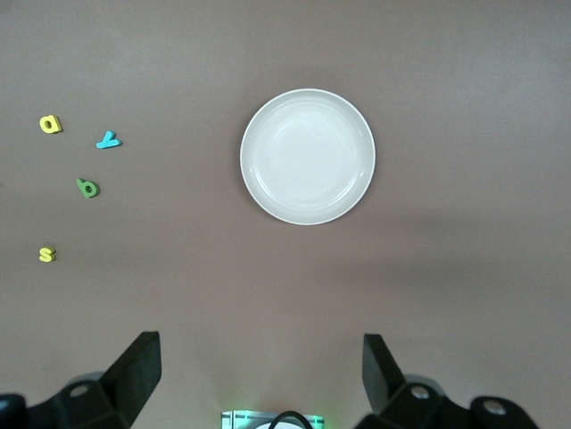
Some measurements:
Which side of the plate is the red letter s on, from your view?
The letter s is yellow, not red, and it is to the left of the plate.

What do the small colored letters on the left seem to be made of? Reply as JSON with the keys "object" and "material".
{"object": "letters", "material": "plastic"}

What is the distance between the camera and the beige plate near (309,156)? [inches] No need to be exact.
21 inches.

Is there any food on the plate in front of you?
No, it's empty.

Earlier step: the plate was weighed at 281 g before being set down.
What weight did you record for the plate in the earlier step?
The plate's recorded weight was 281 g.

